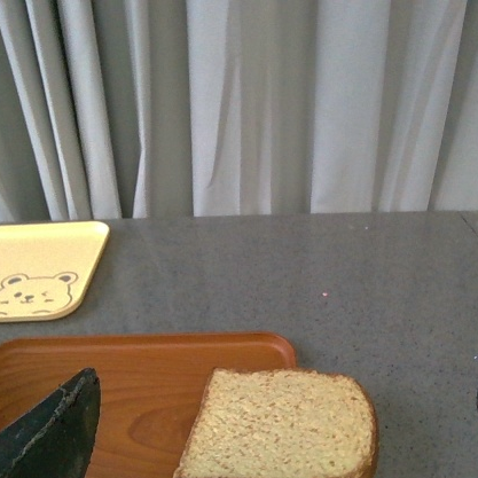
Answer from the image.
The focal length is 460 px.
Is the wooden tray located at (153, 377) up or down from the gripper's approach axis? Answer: Down.
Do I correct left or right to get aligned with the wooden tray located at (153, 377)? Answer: Left.
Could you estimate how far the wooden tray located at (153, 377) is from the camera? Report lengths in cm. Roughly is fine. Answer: 43 cm.
